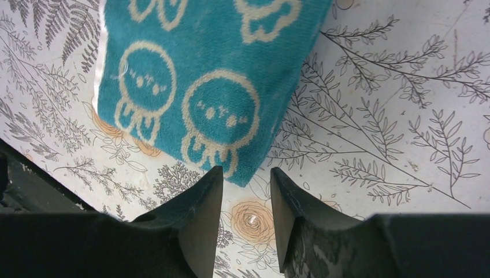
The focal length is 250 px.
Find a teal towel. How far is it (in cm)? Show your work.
Location: (199, 60)
Opposite edges: (100, 14), (290, 95)
Apparent size = sqrt((290 - 100)^2 + (95 - 14)^2) = 207 px
Actual size: about 12.9 cm
Distance = focal length * actual size / apparent size = 250 * 12.9 / 207 = 15.6 cm
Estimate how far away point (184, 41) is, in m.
0.14
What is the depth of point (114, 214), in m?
0.25
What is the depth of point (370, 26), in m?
0.13
